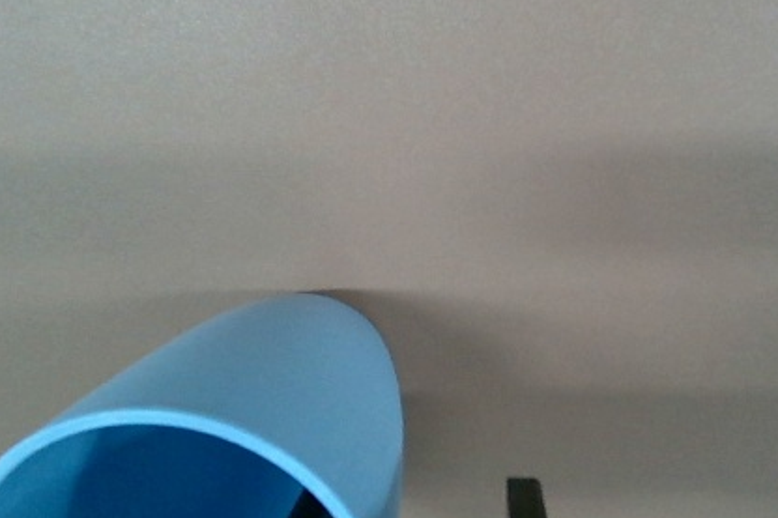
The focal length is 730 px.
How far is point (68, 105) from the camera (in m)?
0.214
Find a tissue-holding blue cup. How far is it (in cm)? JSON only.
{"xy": [178, 470], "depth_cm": 19.8}
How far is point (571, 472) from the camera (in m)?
0.236
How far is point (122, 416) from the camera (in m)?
0.123
